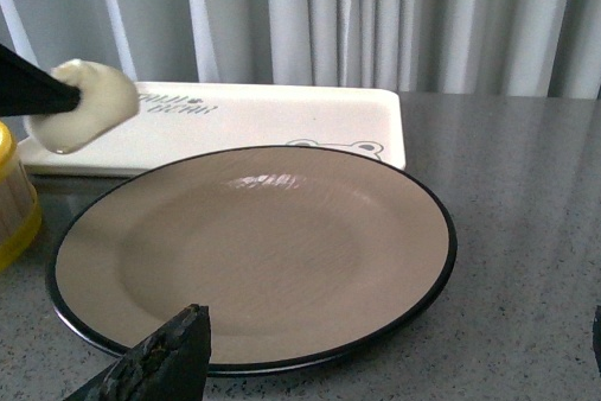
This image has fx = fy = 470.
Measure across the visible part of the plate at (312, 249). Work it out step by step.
True span: about 20.9 cm
Opposite edges: (49, 273), (455, 248)
Apparent span = sqrt((455 - 49)^2 + (273 - 248)^2) = 407 px
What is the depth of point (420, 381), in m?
0.24
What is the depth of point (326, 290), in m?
0.27
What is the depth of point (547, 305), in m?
0.29
